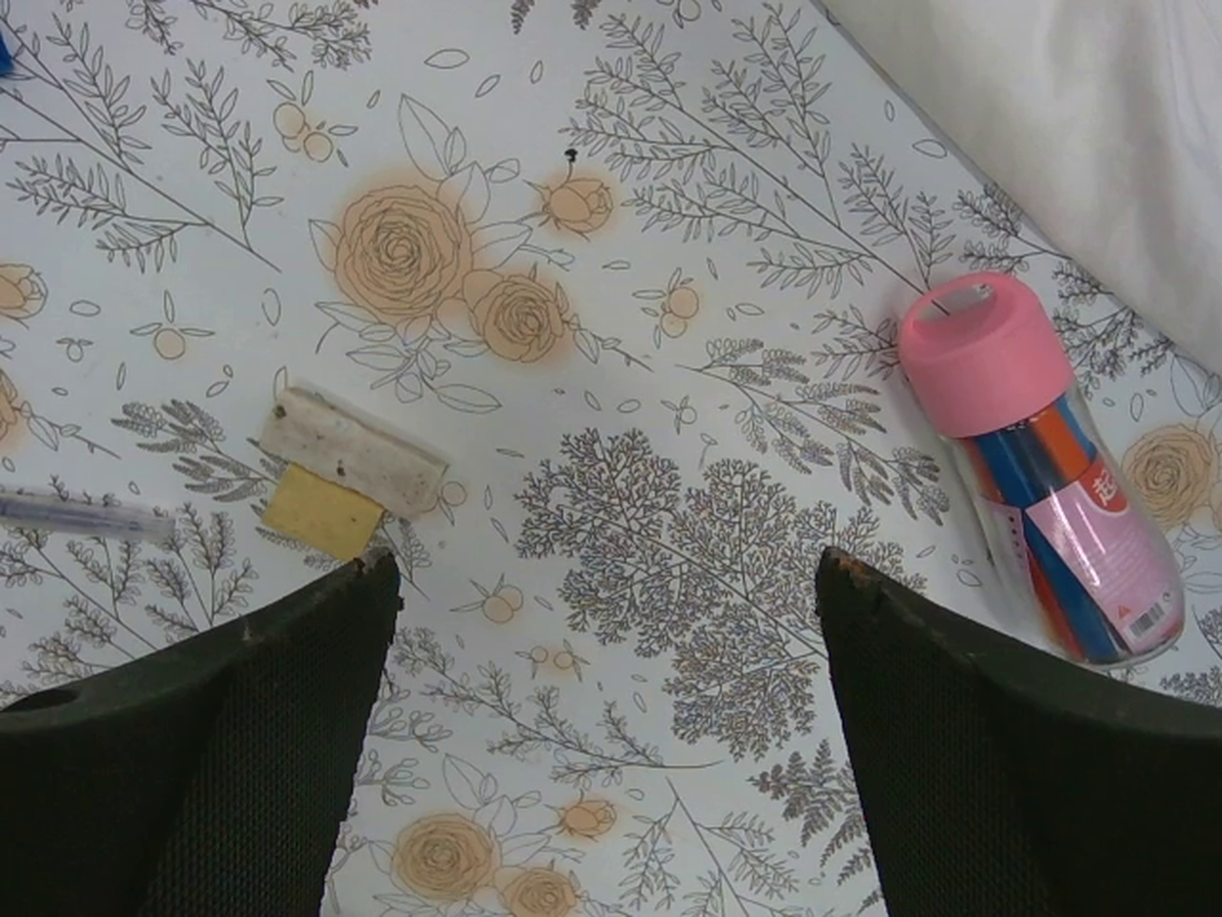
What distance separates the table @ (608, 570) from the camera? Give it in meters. 0.261 meters.
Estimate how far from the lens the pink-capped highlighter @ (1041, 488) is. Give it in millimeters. 225 millimeters.
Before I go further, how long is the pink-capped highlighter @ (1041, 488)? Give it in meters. 0.132 meters.
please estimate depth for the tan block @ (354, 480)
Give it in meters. 0.233 meters.
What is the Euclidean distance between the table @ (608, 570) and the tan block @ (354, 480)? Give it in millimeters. 89 millimeters.
